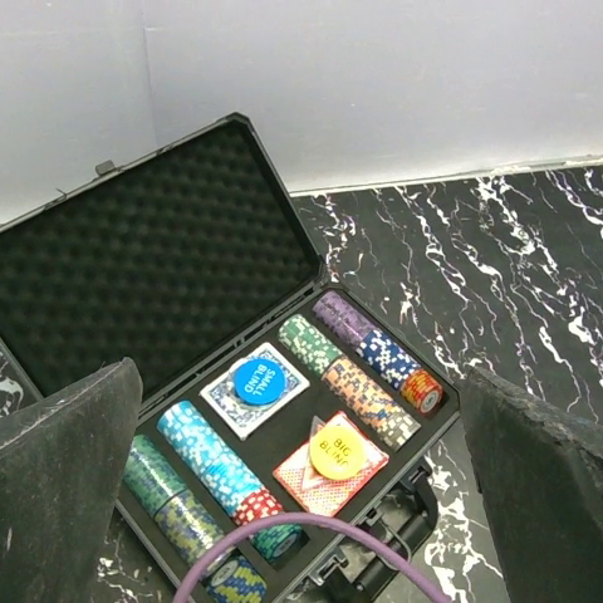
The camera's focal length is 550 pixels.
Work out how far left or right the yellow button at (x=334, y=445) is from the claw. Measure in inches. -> Something like 1.1 inches to the right.
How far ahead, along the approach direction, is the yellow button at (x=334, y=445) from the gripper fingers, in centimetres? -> About 14.0 centimetres, forward only.
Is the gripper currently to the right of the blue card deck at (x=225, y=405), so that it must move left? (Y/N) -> Y
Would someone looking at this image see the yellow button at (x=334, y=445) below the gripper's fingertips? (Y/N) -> Y.
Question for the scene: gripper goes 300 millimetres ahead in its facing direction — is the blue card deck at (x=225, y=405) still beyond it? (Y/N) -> N
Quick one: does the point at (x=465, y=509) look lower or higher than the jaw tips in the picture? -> In the picture, the point at (x=465, y=509) appears lower than the jaw tips.
